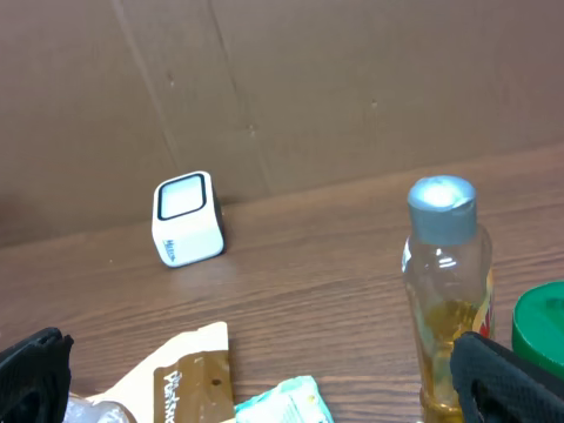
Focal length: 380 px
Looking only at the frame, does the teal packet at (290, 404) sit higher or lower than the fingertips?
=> lower
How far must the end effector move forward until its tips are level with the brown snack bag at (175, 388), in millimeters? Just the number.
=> 134
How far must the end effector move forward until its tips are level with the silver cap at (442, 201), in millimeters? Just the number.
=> 92
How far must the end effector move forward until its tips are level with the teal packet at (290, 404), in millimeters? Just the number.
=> 109
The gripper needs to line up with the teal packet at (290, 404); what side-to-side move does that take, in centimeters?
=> right: 1.3
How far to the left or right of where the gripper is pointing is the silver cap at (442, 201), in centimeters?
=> right: 8.0
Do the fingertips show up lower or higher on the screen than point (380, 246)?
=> lower
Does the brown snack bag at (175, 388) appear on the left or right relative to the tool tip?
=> left
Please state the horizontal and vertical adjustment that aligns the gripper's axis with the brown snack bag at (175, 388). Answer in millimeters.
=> left: 73, then down: 172
